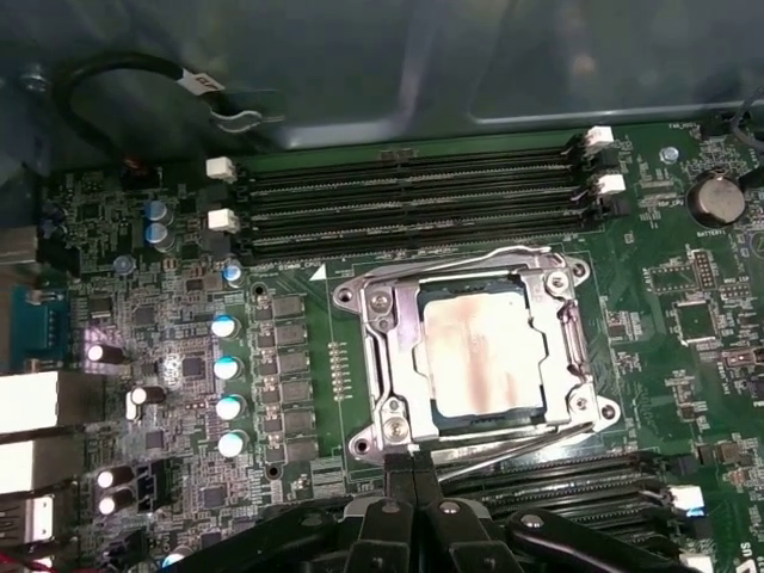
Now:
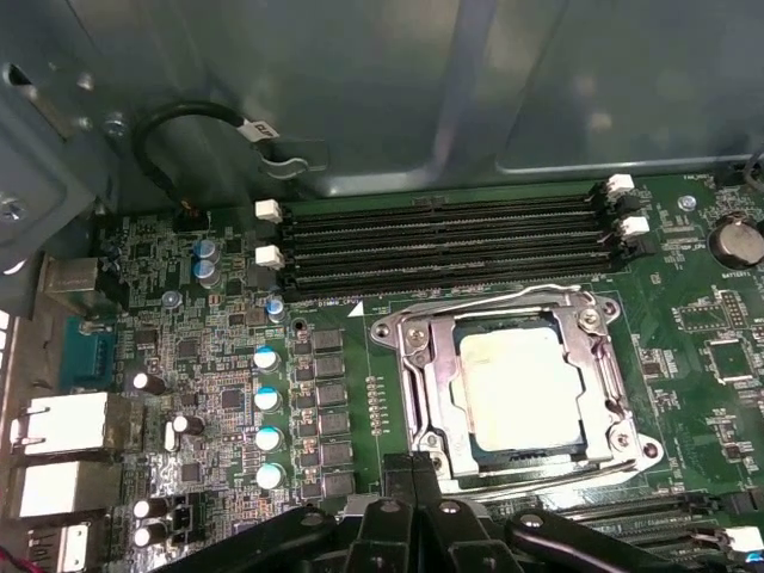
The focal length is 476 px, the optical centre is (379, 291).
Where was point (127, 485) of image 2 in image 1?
[91, 453]
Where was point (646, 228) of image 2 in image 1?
[622, 187]
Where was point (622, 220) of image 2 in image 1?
[598, 177]
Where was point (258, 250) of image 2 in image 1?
[211, 213]
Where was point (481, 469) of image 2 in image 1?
[441, 433]
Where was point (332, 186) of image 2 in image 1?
[292, 138]
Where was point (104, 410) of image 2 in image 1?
[56, 388]
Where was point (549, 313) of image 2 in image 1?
[517, 276]
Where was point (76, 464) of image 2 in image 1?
[32, 443]
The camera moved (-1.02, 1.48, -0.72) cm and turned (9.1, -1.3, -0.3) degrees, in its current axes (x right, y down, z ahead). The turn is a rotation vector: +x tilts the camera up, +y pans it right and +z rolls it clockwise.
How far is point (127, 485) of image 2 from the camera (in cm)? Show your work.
In image 1: (91, 453)
Lens distortion: small
With the camera's turn undone = (91, 453) rotated by (-9.1, 1.3, 0.3) degrees = (85, 538)
Shift in y = 538 − 485 = 53 px
Pixels from centre = 538 − 291 = 247 px
Depth = (focal length × move down − pixels from centre × move ahead) ÷ shift = (476 × 1.48 − 247 × (-0.72)) ÷ 53 = (704.48 − (-177.84)) ÷ 53 = 882.32 ÷ 53 = 16.6 cm
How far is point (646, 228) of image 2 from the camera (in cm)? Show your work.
In image 1: (622, 187)
Lens distortion: small
With the camera's turn undone = (622, 187) rotated by (-9.1, 1.3, 0.3) degrees = (631, 265)
Shift in y = 265 − 228 = 37 px
Pixels from centre = 265 − 291 = -26 px
Depth = (focal length × move down − pixels from centre × move ahead) ÷ shift = (476 × 1.48 − (-26) × (-0.72)) ÷ 37 = (704.48 − 18.72) ÷ 37 = 685.76 ÷ 37 = 18.5 cm
